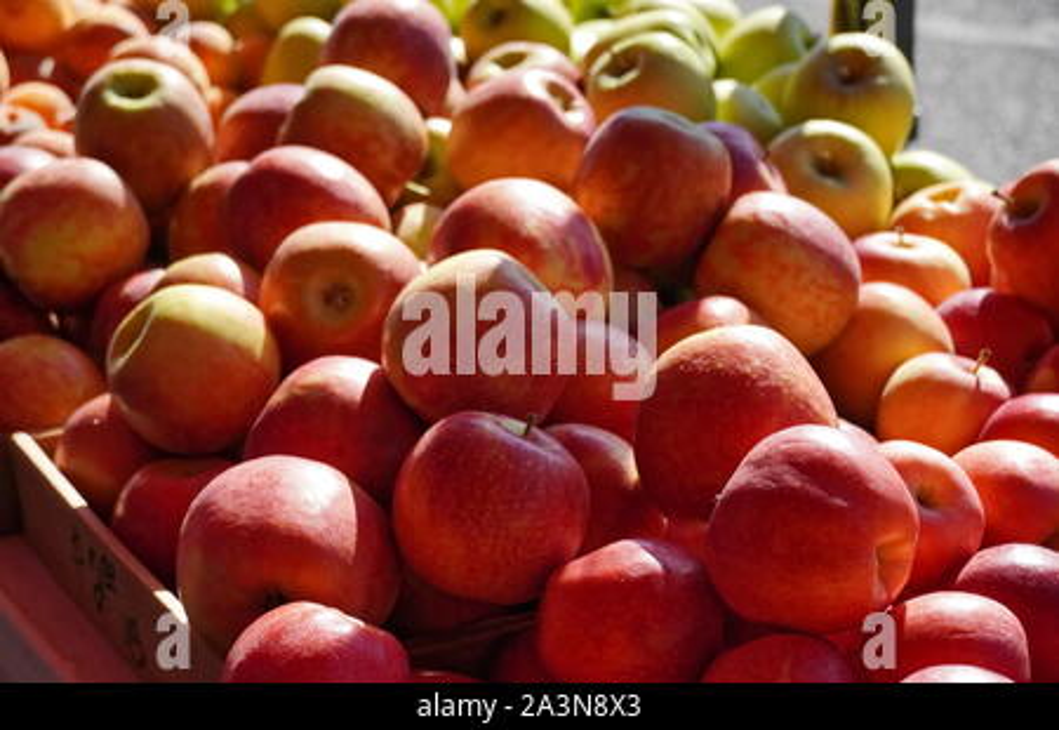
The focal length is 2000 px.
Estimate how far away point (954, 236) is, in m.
1.06
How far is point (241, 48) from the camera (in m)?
1.26
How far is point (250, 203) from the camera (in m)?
0.94
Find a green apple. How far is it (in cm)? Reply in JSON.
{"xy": [855, 88], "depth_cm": 115.5}
